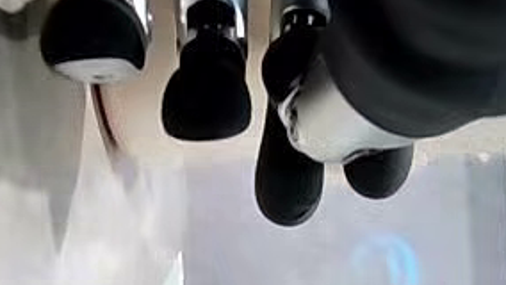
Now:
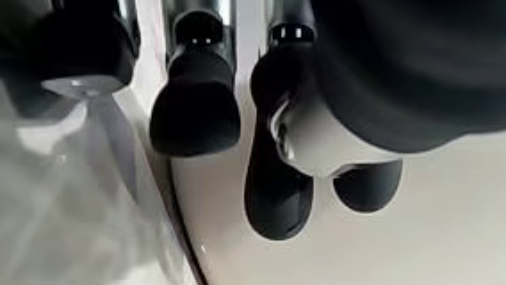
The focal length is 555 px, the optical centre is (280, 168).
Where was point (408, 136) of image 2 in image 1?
on the gripper
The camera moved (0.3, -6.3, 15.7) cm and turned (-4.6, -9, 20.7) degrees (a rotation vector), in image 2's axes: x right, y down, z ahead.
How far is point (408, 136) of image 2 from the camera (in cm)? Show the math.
Match in image 1: it moves with the camera, so can't triangulate
Depth by eye ~ 8.5 cm
